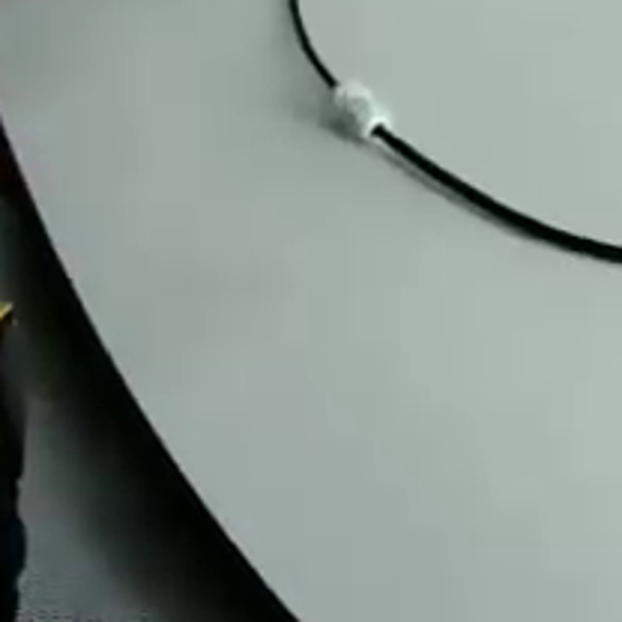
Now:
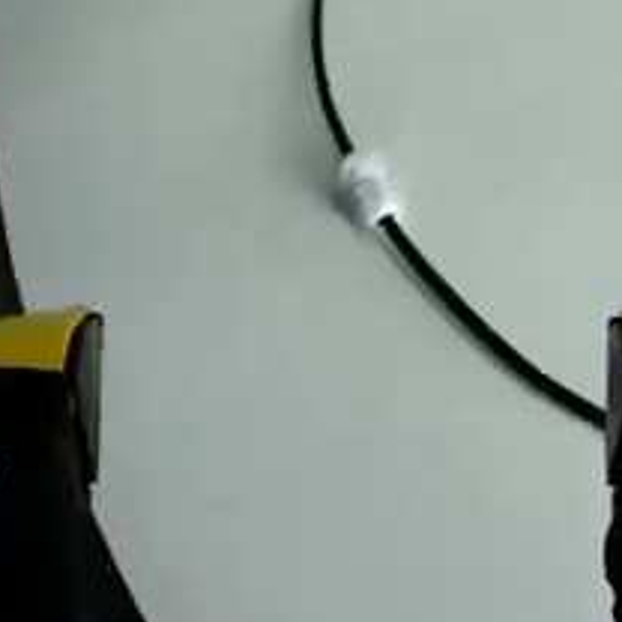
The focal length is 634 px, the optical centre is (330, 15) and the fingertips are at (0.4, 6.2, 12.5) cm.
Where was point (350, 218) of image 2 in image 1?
[347, 136]
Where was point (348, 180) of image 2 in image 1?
[341, 104]
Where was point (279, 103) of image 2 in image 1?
[270, 66]
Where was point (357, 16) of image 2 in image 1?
out of view
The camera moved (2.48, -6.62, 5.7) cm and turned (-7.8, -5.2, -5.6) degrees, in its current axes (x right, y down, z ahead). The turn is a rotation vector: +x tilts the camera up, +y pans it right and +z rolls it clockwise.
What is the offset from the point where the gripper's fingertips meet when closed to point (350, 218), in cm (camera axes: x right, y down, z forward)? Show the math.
Same point in image 1: (347, 136)
Lens distortion: small
With the camera's turn undone = (347, 136) rotated by (7.8, 5.2, 5.6) degrees = (397, 53)
Disparity in y = 53 - 218 = -165 px
Pixels from centre = 53 - 15 = 38 px
Depth = (focal length * move down - pixels from centre * move ahead) / disparity = (634 * (-6.62) - 38 * 5.7) / (-165) = (-4197.08 - 216.6) / (-165) = -4413.68 / (-165) = 26.7 cm
Right of the camera ≈ 0.9 cm
Down from the camera ≈ 8.9 cm
Offset = (right, down, depth) - fingertips = (0.9, 8.9, 26.7) - (0.4, 6.2, 12.5) = (0.5, 2.7, 14.2) cm
Between the fingers? no
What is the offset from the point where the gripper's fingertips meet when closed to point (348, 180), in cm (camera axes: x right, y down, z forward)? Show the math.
Same point in image 1: (341, 104)
Lens distortion: small
With the camera's turn undone = (341, 104) rotated by (7.8, 5.2, 5.6) degrees = (394, 21)
Disparity in y = 21 - 180 = -159 px
Pixels from centre = 21 - 15 = 6 px
Depth = (focal length * move down - pixels from centre * move ahead) / disparity = (634 * (-6.62) - 6 * 5.7) / (-159) = (-4197.08 - 34.2) / (-159) = -4231.28 / (-159) = 26.6 cm
Right of the camera ≈ 0.8 cm
Down from the camera ≈ 7.1 cm
Offset = (right, down, depth) - fingertips = (0.8, 7.1, 26.6) - (0.4, 6.2, 12.5) = (0.4, 0.9, 14.1) cm
Between the fingers? no
